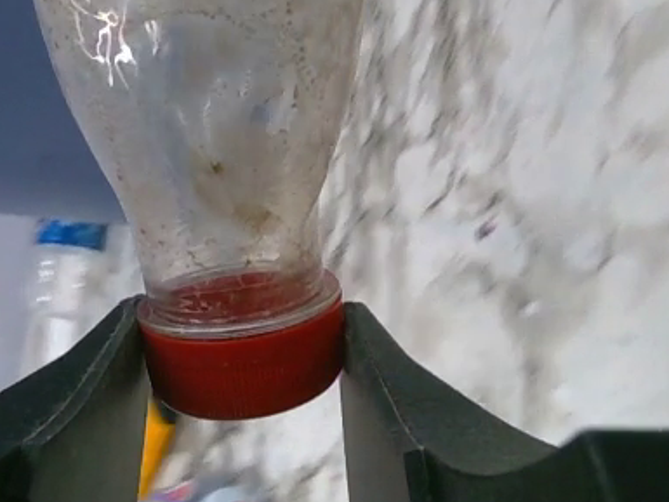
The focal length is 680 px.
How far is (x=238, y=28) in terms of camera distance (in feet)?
0.328

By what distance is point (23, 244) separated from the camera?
712mm

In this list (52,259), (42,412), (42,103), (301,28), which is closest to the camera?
(42,412)

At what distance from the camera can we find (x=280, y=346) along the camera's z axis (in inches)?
4.65

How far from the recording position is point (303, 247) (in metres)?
0.124

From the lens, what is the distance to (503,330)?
0.336m

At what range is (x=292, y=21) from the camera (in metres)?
0.104

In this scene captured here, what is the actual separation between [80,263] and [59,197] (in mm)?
265

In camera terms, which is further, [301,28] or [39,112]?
[39,112]

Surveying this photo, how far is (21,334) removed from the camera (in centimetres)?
72.7

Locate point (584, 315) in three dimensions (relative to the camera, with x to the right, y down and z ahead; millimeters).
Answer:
(109, 28, 309)

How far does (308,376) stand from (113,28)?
0.068m

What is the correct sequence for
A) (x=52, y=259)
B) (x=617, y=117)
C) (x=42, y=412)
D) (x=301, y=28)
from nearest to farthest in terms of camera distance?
(x=42, y=412)
(x=301, y=28)
(x=617, y=117)
(x=52, y=259)

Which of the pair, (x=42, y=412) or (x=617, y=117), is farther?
(x=617, y=117)

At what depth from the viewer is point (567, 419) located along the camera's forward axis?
309 millimetres

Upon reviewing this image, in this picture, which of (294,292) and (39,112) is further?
(39,112)

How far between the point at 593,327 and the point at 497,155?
3.78 inches

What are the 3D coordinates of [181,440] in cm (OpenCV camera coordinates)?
(-11.5, 14.1, 50.5)

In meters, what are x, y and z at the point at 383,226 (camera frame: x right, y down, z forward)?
(0.027, -0.014, 0.394)

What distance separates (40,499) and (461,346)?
11.54 inches

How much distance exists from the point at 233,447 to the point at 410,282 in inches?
7.22

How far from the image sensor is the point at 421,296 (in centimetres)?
37.0

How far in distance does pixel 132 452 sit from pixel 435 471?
77 millimetres
